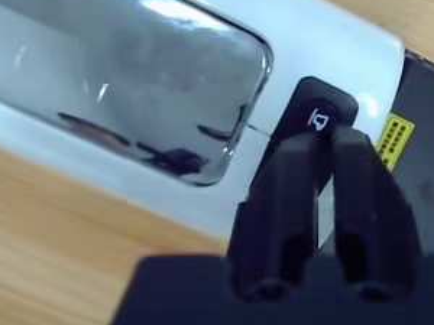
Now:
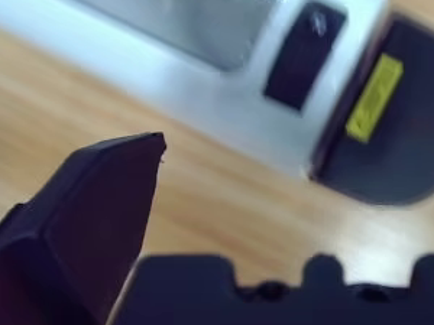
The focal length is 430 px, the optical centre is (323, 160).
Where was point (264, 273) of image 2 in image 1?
hidden
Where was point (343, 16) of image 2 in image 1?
[350, 101]
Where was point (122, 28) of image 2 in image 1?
[41, 116]
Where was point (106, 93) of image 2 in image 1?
hidden
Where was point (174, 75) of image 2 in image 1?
[121, 173]
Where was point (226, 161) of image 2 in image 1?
hidden
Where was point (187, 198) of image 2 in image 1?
[155, 216]
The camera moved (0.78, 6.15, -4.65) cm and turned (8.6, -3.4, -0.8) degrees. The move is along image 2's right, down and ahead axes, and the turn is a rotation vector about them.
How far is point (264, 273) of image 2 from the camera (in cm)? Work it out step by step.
In image 1: hidden, so can't triangulate
Depth by eye ~ 39.6 cm
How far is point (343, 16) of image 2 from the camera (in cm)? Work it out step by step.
In image 1: (350, 101)
Lens distortion: small
With the camera's turn undone = (350, 101) rotated by (-8.6, 3.4, 0.8) degrees = (376, 166)
Disparity in y = 166 - 16 = 150 px
Pixels from centre = 166 - 160 = 6 px
Depth = (focal length * move down - pixels from centre * move ahead) / disparity = (430 * 6.15 - 6 * (-4.65)) / 150 = (2644.5 - (-27.9)) / 150 = 2672.4 / 150 = 17.8 cm
